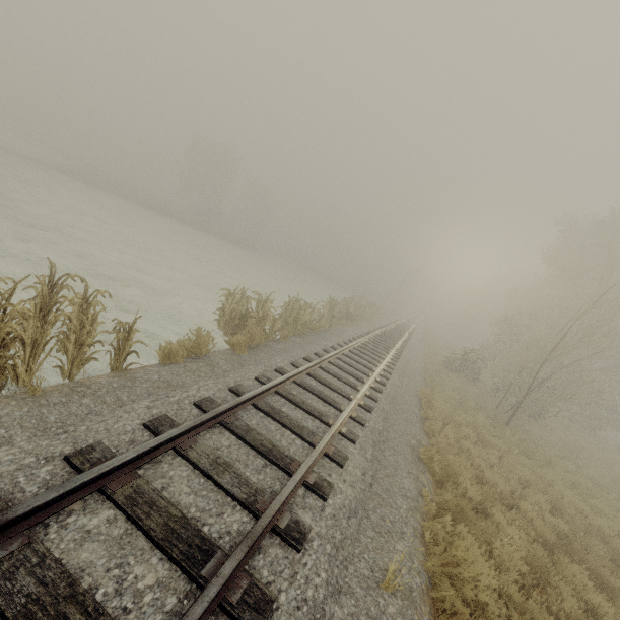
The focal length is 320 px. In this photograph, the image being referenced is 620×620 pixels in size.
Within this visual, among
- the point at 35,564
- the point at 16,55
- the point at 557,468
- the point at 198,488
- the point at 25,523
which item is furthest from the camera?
the point at 16,55

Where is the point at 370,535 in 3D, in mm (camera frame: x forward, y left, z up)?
(4506, -843, -3134)

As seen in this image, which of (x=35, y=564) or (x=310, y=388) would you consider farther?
(x=310, y=388)

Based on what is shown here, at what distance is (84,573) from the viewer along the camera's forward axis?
2.53 m

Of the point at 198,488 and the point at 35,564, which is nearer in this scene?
the point at 35,564

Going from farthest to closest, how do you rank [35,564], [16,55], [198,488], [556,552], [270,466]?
1. [16,55]
2. [556,552]
3. [270,466]
4. [198,488]
5. [35,564]

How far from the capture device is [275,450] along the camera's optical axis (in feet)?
16.3

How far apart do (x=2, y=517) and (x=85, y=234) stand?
16.6 meters

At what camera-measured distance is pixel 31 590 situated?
7.42ft

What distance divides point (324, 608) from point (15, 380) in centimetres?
522

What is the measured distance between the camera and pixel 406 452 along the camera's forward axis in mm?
7508

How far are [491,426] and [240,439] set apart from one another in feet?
42.5

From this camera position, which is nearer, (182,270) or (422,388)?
(422,388)

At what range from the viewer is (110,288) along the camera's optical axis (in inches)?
423

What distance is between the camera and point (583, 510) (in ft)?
31.2

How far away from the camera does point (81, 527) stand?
2.83m

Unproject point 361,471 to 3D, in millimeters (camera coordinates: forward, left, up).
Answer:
(5671, -901, -2825)

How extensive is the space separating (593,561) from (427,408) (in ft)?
18.5

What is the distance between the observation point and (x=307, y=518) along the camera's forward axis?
4083 mm
